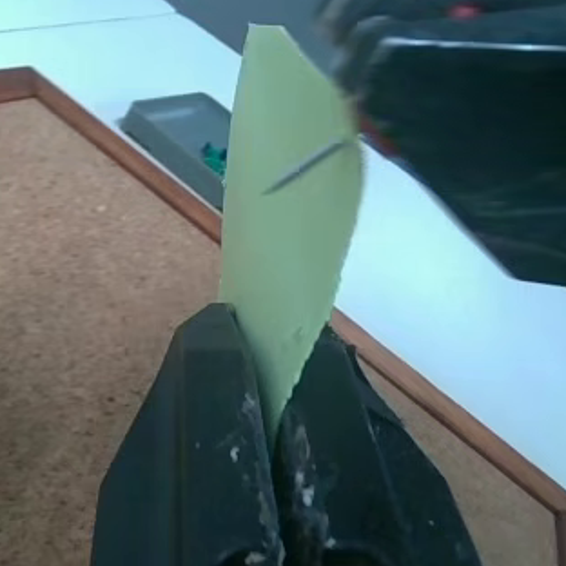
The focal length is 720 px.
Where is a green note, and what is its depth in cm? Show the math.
Pixel: (285, 236)
Endpoints: (275, 432), (303, 56)
Span in pixels = √((303 - 275)² + (432 - 56)²) = 377 px
Physical span ≈ 3.7 cm
Depth = focal length · physical span / span in pixels = 720 · 3.7 / 377 = 7.1 cm
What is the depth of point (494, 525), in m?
0.234
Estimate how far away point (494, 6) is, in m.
0.062
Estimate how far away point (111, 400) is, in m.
0.182
